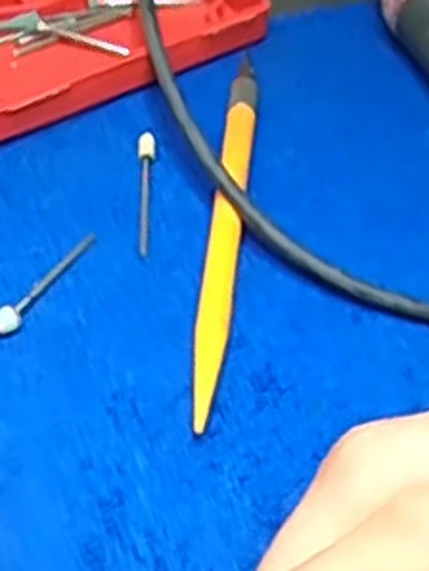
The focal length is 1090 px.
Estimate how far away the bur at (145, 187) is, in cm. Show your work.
Edges: (146, 131), (146, 256)
Actual size across the view: about 3.6 cm
Size in pixels = 256 - 131 = 125 px
Distance = focal length * actual size / size in pixels = 1090 * 3.6 / 125 = 31.4 cm
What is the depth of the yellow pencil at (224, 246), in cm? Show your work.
Edges: (249, 60), (196, 436)
Actual size across the view: about 10.6 cm
Size in pixels = sqrt((249 - 196)^2 + (436 - 60)^2) = 380 px
Distance = focal length * actual size / size in pixels = 1090 * 10.6 / 380 = 30.4 cm
